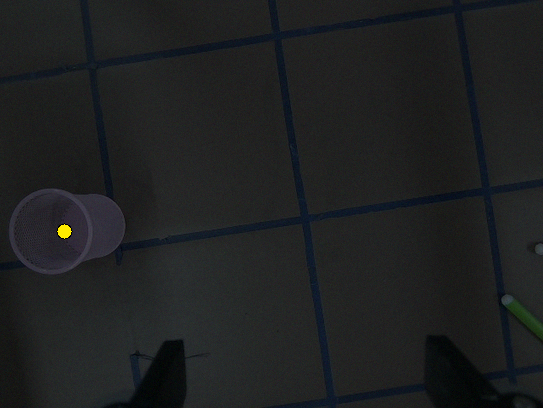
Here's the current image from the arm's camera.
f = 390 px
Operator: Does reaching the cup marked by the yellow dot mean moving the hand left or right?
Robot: Left
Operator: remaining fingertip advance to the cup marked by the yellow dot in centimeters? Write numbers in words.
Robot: Thirty-five centimetres
